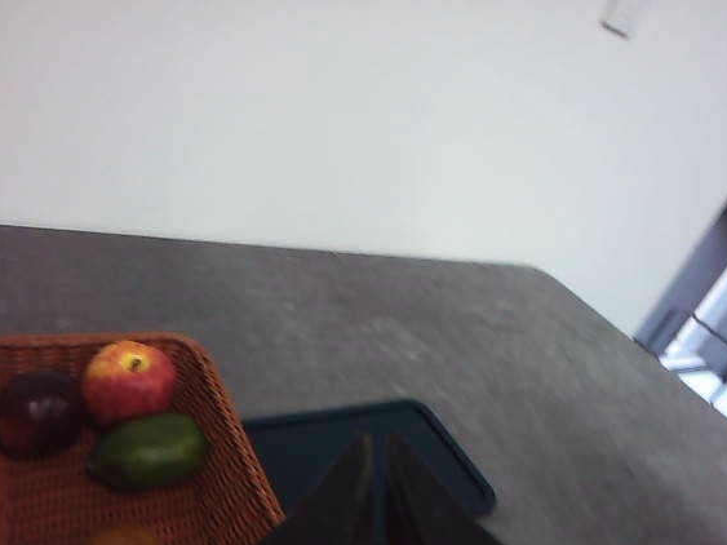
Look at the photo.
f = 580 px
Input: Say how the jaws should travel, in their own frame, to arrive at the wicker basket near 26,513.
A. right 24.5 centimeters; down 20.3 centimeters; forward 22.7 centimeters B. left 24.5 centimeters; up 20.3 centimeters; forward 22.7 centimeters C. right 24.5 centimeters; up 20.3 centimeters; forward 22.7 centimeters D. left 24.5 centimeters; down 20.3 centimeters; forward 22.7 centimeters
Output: D. left 24.5 centimeters; down 20.3 centimeters; forward 22.7 centimeters
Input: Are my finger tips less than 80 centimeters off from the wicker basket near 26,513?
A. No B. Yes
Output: B. Yes
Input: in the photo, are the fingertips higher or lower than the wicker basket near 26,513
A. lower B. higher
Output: B. higher
